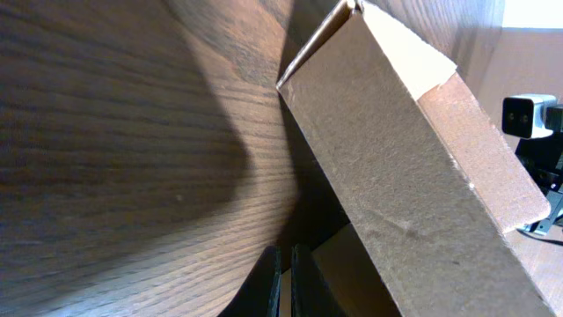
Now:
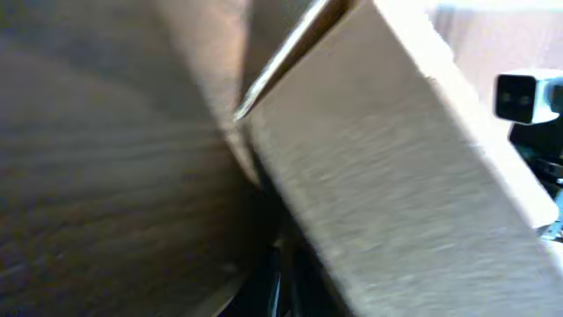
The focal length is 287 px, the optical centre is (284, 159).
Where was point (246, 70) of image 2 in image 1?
[284, 57]
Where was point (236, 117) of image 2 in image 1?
[277, 85]
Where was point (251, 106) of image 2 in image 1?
[286, 79]
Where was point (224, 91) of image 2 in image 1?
[270, 69]
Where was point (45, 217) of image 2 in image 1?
[179, 120]
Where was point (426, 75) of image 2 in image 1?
[384, 55]
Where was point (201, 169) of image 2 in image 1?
[252, 118]
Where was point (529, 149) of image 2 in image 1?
[535, 155]
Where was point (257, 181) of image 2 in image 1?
[285, 139]
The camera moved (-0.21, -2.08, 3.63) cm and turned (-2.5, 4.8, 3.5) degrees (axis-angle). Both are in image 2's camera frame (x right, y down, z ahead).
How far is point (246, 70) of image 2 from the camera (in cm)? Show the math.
Same point in image 1: (284, 57)
Lens distortion: small
Without the rotation = (284, 57) rotated by (2.5, -4.8, -3.5) degrees = (253, 43)
Shift in y = 43 - 70 = -27 px
Pixels from centre = 43 - 159 = -116 px
Depth = (focal length * move down - pixels from centre * move ahead) / shift = (287 * (-2.08) - (-116) * 3.63) / (-27) = (-596.96 - (-421.08)) / (-27) = -175.88 / (-27) = 6.5 cm
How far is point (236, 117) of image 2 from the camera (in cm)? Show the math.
Same point in image 1: (277, 85)
Lens distortion: small
Without the rotation = (277, 85) rotated by (2.5, -4.8, -3.5) degrees = (248, 72)
Shift in y = 72 - 117 = -45 px
Pixels from centre = 72 - 159 = -87 px
Depth = (focal length * move down - pixels from centre * move ahead) / shift = (287 * (-2.08) - (-87) * 3.63) / (-45) = (-596.96 - (-315.81)) / (-45) = -281.15 / (-45) = 6.2 cm
